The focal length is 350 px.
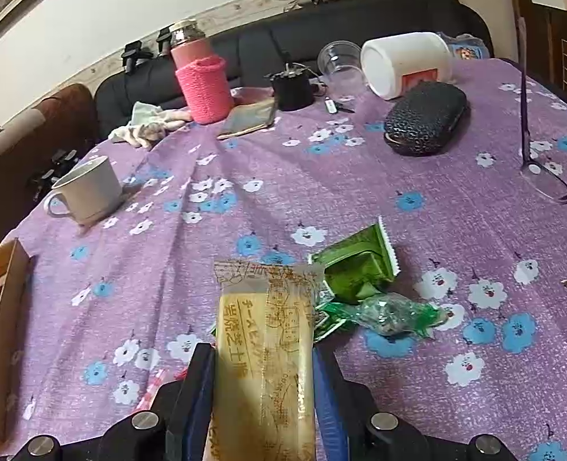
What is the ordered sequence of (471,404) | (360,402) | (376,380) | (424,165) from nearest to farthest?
(360,402) < (471,404) < (376,380) < (424,165)

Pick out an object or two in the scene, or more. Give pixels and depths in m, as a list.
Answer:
- flat yellow biscuit wrapper (265, 371): 0.111 m

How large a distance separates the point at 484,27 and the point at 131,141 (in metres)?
1.453

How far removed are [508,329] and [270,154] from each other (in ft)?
1.001

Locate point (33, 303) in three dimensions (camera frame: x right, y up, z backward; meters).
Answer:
(-0.273, -0.075, -0.310)

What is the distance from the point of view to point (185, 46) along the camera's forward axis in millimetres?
509

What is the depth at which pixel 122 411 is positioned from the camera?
18.2 centimetres

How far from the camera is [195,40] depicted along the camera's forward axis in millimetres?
511

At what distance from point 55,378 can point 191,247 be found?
6.36 inches

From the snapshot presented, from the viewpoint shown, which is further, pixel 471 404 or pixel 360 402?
pixel 471 404

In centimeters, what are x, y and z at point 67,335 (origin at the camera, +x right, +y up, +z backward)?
(-18.6, -8.8, -25.3)

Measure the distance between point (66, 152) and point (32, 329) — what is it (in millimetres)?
1506

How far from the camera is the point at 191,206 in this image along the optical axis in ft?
1.155

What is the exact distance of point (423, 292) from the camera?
0.202 metres

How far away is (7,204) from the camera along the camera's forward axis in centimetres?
116.1

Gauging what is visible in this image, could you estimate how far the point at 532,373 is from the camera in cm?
13.9

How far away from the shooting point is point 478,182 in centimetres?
26.5

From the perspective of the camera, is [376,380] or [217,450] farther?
[376,380]
